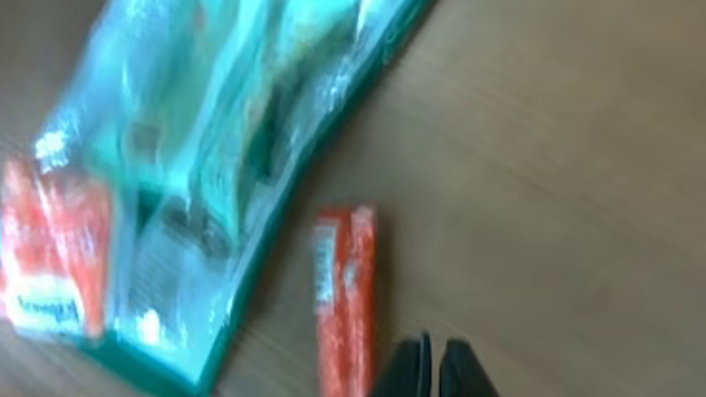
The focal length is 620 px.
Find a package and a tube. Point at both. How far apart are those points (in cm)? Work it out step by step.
Package: at (240, 85), depth: about 24.5 cm
Tube: at (336, 328), depth: about 26.9 cm
Offset in the image plane: about 10.9 cm
Depth offset = 26.9 - 24.5 = 2.4 cm
Straight-line distance = sqrt(offset in the image plane^2 + depth offset^2) = sqrt(10.9^2 + 2.4^2) = 11.2 cm
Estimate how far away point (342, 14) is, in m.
0.26
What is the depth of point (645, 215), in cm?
24.9
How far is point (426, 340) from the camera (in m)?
0.27
